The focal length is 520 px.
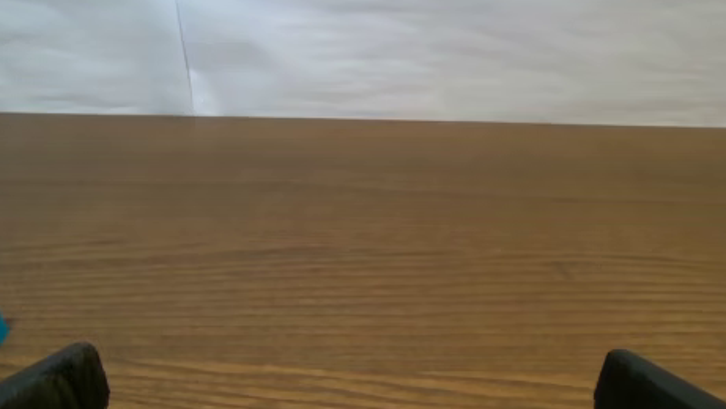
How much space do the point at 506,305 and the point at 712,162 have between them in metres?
0.346

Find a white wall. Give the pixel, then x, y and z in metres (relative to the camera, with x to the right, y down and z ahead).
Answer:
[476, 7], at (0.121, -0.212, 0.561)

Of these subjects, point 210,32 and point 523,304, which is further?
point 210,32

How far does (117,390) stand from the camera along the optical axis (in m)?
0.294

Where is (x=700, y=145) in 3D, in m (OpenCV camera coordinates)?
(0.377, -0.066, 0.587)

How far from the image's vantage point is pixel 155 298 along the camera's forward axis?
1.185ft

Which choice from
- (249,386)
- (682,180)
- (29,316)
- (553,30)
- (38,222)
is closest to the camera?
(249,386)

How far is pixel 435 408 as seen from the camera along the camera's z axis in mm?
290

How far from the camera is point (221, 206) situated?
46.6 cm

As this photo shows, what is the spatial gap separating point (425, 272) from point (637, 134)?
37.4 centimetres

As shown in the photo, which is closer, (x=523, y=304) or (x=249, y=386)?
(x=249, y=386)

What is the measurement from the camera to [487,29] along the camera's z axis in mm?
572

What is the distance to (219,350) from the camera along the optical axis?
323 millimetres

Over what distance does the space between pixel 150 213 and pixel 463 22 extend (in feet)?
1.250

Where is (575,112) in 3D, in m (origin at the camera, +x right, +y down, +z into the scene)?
(0.252, -0.109, 0.621)

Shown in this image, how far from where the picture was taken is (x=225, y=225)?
1.441ft

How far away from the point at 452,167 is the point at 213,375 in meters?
0.324

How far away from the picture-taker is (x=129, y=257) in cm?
40.1
